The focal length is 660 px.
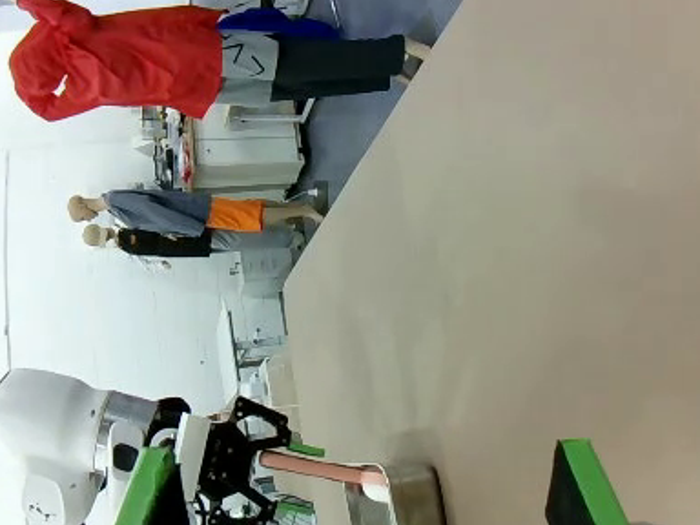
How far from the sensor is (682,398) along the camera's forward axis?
1.026 ft

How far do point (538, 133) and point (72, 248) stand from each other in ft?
18.103

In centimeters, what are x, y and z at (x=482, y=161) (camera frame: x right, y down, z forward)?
(10.3, -8.0, 51.0)

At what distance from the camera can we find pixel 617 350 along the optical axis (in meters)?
0.367

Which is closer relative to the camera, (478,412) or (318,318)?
(478,412)

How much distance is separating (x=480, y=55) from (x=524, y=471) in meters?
0.322

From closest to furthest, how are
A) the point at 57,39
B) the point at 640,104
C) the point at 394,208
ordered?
1. the point at 640,104
2. the point at 394,208
3. the point at 57,39

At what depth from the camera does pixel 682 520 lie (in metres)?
0.311

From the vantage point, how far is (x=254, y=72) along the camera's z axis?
2.598 m

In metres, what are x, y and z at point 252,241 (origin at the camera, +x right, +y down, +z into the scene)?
(-0.787, -0.171, 5.302)

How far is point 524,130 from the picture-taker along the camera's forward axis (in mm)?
447

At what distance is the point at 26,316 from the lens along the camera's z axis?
5.026 metres

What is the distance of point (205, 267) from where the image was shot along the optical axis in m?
5.709

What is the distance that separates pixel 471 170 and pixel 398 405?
314 millimetres

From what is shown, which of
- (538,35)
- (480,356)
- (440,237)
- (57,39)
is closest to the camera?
(538,35)

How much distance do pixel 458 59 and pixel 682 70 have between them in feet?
0.849

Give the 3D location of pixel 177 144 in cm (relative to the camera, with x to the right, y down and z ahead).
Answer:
(-125.8, -86.1, 467.8)

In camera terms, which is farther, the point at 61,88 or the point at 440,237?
the point at 61,88

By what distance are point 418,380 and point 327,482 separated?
1.675 feet

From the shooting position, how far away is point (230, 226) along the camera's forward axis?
451.3cm

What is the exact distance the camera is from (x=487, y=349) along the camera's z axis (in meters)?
0.522

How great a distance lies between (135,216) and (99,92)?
2.056 meters

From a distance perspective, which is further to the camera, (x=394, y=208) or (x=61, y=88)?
(x=61, y=88)
